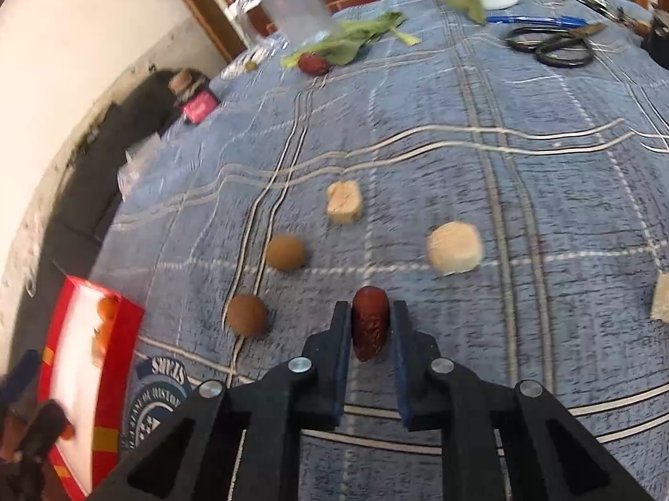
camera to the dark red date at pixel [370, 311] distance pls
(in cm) The dark red date at pixel [370, 311] appears at a camera distance of 11.7 cm.
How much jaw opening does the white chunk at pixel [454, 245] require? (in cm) The white chunk at pixel [454, 245] has a width of 2.5 cm.
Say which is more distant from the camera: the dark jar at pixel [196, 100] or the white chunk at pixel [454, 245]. Between the dark jar at pixel [196, 100] and the white chunk at pixel [454, 245], the greater distance from the camera belongs to the dark jar.
